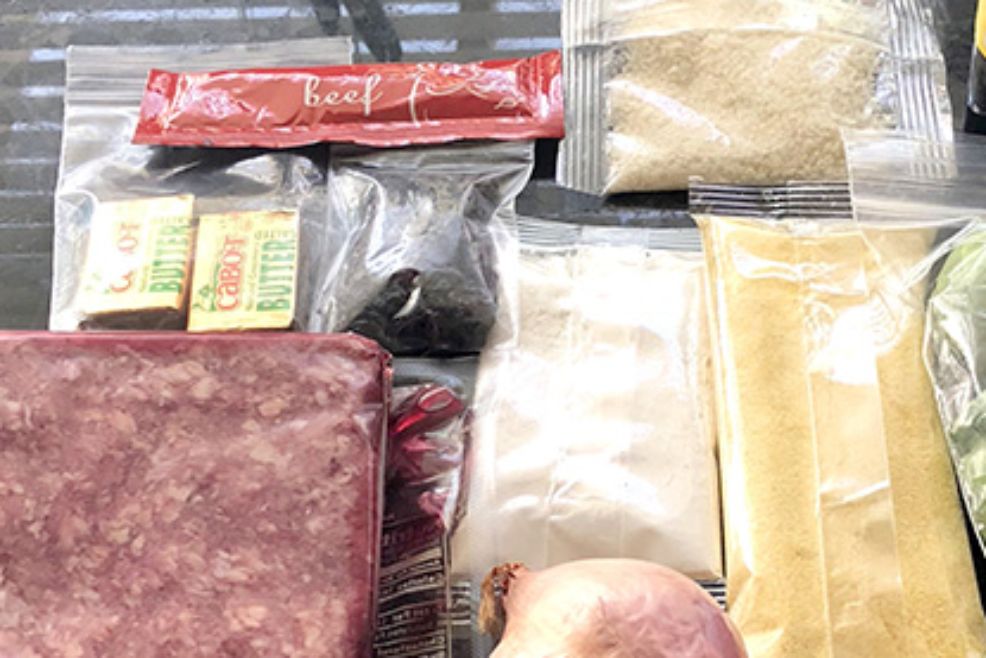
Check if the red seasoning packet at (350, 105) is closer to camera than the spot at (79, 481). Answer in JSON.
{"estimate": false}
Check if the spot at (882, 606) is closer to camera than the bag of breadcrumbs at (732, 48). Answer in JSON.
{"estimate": true}
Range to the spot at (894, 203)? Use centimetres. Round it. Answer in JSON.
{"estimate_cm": 59}
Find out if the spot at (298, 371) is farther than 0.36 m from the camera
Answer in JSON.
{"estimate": true}
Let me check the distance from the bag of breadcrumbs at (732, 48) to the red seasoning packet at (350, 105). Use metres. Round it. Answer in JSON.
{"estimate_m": 0.10}
